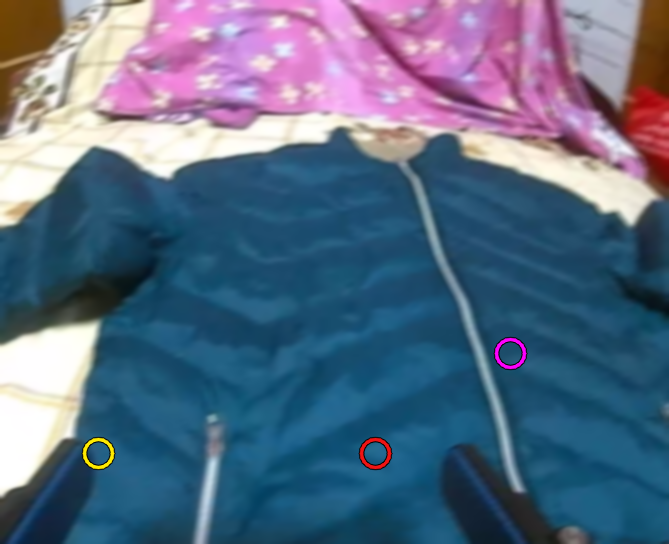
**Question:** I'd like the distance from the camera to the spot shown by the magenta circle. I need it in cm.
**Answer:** Around 28.5 cm

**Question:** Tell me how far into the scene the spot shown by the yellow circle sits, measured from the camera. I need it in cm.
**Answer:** Around 18.9 cm

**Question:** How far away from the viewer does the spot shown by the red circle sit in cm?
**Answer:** Around 21.3 cm

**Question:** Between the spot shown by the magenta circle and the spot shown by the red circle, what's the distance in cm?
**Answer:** Around 13.5 cm

